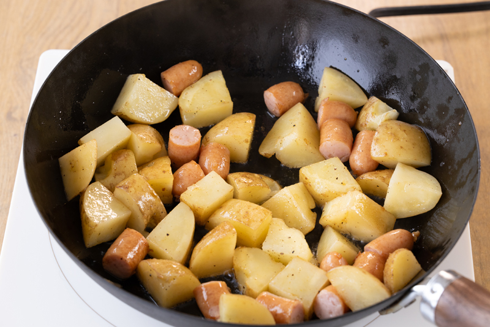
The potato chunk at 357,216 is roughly 26 millimetres across.
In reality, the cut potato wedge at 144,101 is 33 millimetres wide.
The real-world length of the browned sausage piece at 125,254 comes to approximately 28 millimetres.
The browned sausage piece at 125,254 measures 18 millimetres across.
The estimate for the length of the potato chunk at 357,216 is 43 millimetres.
